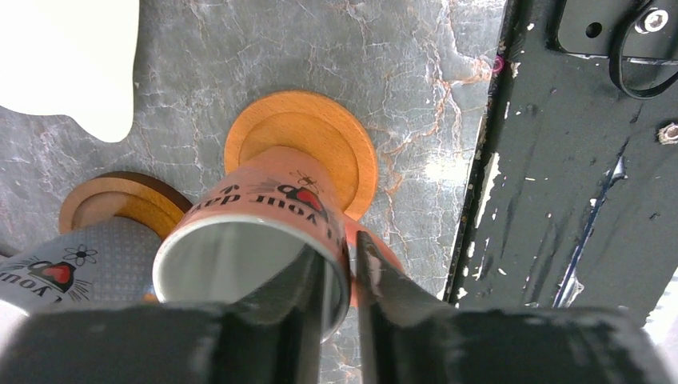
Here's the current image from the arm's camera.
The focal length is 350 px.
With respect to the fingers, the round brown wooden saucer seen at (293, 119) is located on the left.
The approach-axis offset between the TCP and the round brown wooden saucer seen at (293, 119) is 6.9 centimetres.
